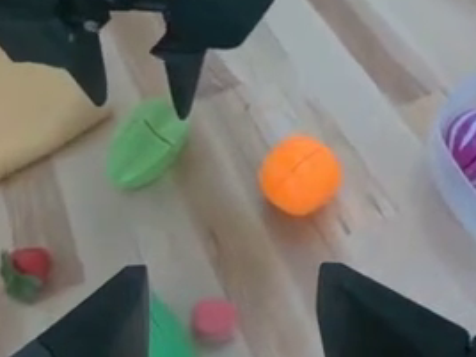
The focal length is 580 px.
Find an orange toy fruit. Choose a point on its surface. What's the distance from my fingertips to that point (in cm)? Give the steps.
Where the fingertips would meet: at (236, 285), depth ≈ 10.9 cm
Orange toy fruit: at (302, 174), depth ≈ 37.3 cm
Forward = object depth − fingertip depth = 37.3 − 10.9 = 26.4 cm
Right of the fingertips ≈ 6.9 cm
Down from the fingertips ≈ -2.6 cm
Total distance = √(forward² + right² + down²) = √(26.4² + 6.9² + (-2.6)²) = 27.4 cm
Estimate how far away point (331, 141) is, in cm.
43.5
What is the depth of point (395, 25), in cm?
48.4
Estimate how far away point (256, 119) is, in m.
0.46
